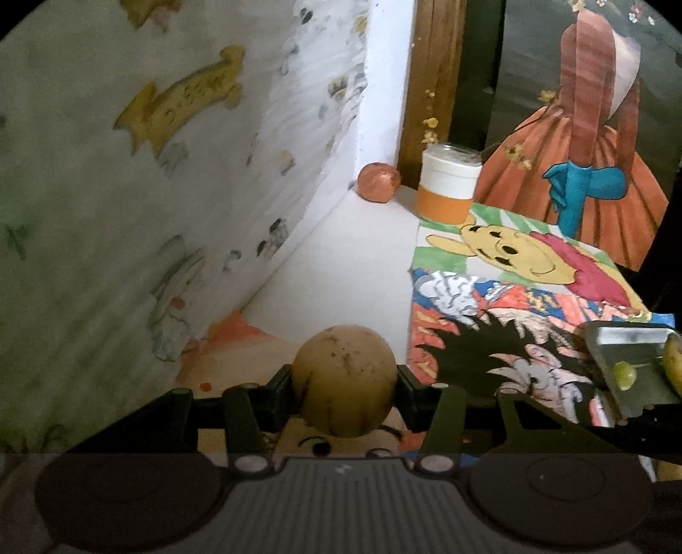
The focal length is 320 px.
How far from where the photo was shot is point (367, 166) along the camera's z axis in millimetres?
444

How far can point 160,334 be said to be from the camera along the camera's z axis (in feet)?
0.386

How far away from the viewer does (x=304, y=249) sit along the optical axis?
1.061ft

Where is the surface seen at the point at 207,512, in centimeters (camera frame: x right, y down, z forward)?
(-2.4, 3.8, 4.2)

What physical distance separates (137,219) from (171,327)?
0.182 ft

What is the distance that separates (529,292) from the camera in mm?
287

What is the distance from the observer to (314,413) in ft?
0.425

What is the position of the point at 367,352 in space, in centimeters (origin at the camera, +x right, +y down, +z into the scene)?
(1.0, 2.4, 13.3)

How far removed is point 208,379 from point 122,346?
0.089 meters

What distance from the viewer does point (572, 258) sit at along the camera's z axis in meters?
0.398

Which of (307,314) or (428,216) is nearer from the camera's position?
(307,314)

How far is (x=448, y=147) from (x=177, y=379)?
41.7cm

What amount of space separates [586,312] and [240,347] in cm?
34.0

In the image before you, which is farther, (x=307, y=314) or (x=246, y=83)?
(x=307, y=314)

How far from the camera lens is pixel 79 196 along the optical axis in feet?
0.199

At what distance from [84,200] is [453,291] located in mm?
292

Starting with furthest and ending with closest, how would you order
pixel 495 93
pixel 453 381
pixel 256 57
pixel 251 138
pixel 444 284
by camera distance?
1. pixel 495 93
2. pixel 444 284
3. pixel 453 381
4. pixel 251 138
5. pixel 256 57

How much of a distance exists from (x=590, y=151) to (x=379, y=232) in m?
0.634

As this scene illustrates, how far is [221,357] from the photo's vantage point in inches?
7.49

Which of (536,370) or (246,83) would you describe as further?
(536,370)

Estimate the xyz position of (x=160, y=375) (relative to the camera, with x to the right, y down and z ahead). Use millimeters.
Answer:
(-84, 36, 125)

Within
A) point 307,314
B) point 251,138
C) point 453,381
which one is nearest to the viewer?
point 251,138

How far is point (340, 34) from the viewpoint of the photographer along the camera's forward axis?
0.200m
